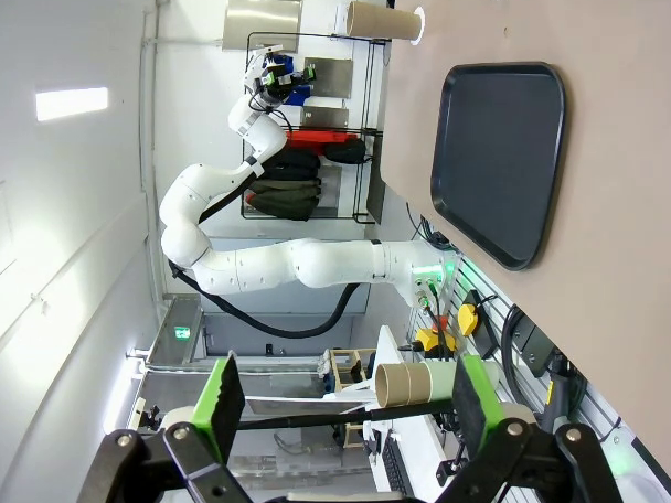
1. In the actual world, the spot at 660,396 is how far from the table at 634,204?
approx 171 mm
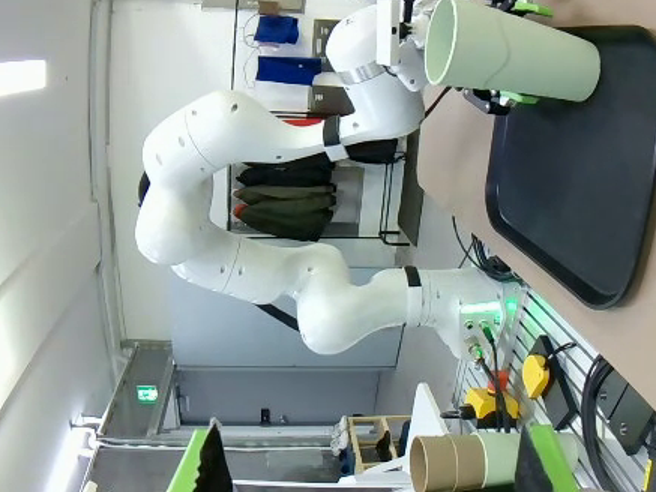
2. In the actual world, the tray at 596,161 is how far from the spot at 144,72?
approx 4185 mm
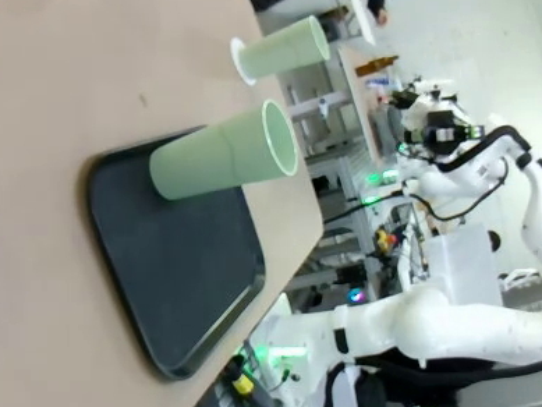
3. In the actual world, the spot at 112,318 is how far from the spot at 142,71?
approx 328 mm
